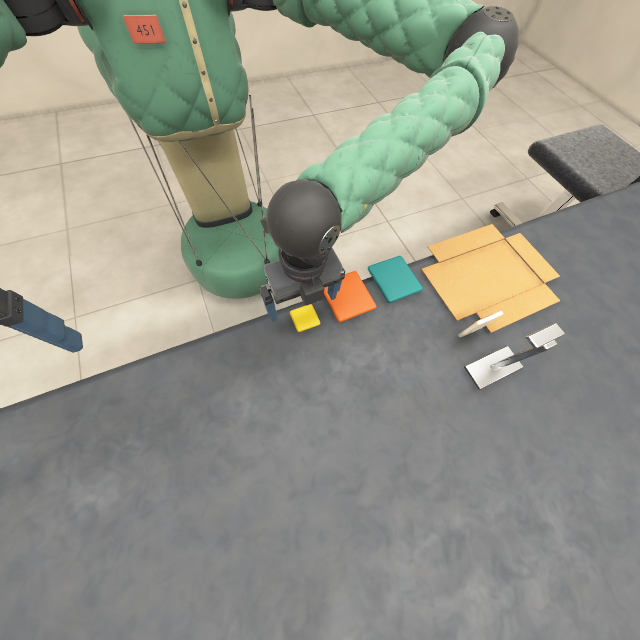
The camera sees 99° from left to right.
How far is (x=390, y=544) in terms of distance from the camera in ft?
1.327

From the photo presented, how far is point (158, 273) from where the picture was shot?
1467 mm

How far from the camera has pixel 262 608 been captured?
0.367m

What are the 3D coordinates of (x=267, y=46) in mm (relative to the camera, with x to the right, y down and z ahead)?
(-418, -2180, 2153)

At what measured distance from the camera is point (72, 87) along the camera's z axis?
1.910 metres

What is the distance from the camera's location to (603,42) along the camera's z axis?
2.412m

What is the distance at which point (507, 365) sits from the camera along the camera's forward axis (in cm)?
48.4

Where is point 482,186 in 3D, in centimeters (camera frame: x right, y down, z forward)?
(116.0, -95.3, 192.8)

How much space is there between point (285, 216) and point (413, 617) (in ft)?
1.809

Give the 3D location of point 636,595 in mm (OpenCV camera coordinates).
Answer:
(466, 405, 398)

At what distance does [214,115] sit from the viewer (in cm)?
73.2

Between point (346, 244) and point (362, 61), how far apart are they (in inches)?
85.22

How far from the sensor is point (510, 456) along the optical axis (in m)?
0.466

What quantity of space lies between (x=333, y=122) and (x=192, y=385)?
2.377 meters

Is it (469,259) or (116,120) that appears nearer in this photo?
(469,259)

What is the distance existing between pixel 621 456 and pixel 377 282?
53.1 centimetres

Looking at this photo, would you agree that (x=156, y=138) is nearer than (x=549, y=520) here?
No

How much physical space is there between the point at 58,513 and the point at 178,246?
4.651 feet

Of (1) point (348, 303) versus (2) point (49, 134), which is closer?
(1) point (348, 303)

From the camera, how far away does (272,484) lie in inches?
16.81

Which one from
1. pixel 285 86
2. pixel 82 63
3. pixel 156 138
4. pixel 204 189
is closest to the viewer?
pixel 156 138

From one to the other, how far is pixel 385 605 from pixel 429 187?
2.120 m

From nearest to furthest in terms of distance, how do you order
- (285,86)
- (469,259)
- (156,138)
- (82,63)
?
(469,259) < (156,138) < (82,63) < (285,86)
